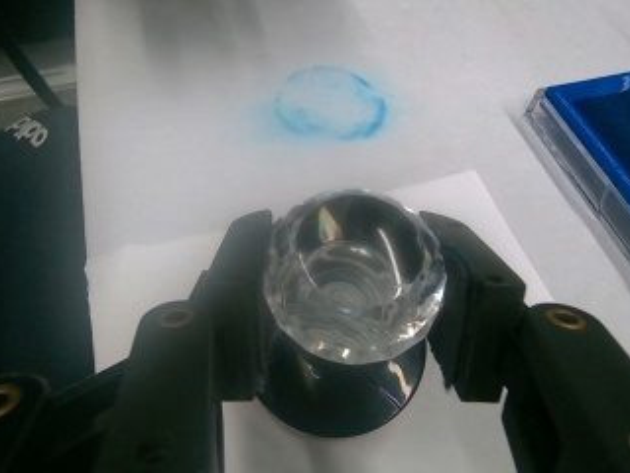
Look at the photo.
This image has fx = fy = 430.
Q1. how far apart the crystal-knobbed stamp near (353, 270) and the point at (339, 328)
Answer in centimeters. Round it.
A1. 1cm

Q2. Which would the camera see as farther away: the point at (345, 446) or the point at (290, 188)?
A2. The point at (290, 188)

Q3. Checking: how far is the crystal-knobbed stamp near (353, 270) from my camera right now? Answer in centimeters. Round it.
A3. 8cm

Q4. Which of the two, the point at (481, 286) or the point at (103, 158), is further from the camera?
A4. The point at (103, 158)

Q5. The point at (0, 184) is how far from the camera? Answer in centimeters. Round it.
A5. 21cm

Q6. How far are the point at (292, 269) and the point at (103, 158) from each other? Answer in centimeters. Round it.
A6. 12cm

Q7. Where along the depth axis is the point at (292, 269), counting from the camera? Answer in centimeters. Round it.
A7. 8cm

